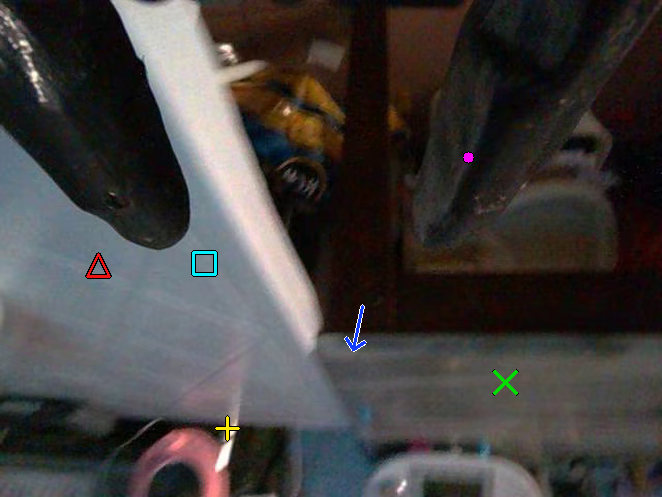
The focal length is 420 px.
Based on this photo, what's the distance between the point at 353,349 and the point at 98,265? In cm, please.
20.9
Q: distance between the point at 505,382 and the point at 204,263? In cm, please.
32.0
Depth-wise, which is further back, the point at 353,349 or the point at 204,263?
point at 353,349
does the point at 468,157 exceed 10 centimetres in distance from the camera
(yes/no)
no
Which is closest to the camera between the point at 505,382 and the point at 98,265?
point at 98,265
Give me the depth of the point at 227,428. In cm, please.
66.5
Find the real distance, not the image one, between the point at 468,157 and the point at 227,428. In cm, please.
69.3
